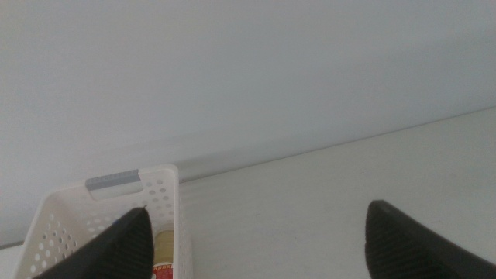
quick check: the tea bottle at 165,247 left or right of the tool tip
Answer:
left
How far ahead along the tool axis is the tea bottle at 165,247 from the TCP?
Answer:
32.4 cm
